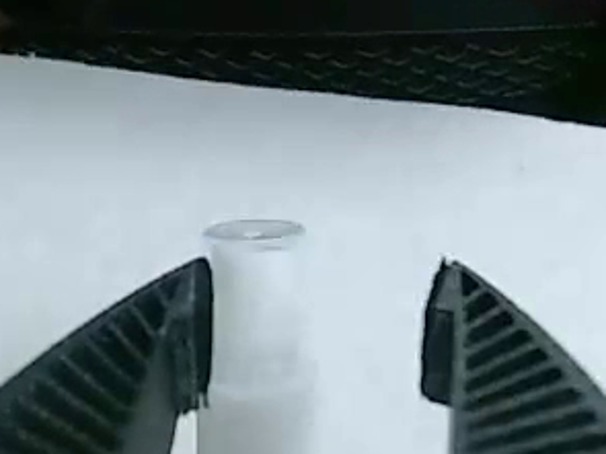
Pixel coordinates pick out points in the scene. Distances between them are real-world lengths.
Next, the distance between point column 376, row 272 and point column 337, row 339.
3.6 centimeters.
Which is closest to the camera between point column 362, row 362 and point column 325, row 159?
Point column 362, row 362.
What's the distance to point column 161, row 247 from the camera position?
35.9 centimeters.
How far does the camera sit from point column 541, row 255?
36.8 centimeters.
What's the depth of point column 337, row 339 in this frame?
33.4 centimeters.
If I drew a straight line from point column 362, row 362 to point column 541, row 255, how long would it be?
9.0 centimeters.
